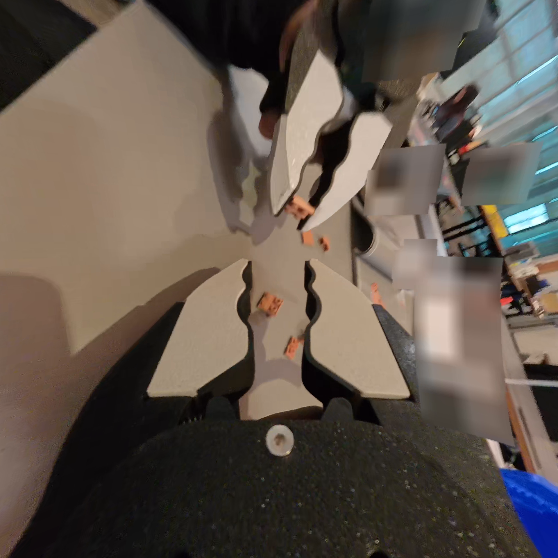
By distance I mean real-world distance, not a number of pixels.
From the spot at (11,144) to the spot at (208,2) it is 20.2 cm.
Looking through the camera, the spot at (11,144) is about 11.6 cm away.
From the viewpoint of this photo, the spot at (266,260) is 20.4 cm away.
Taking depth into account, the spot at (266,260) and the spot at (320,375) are 14.4 cm apart.
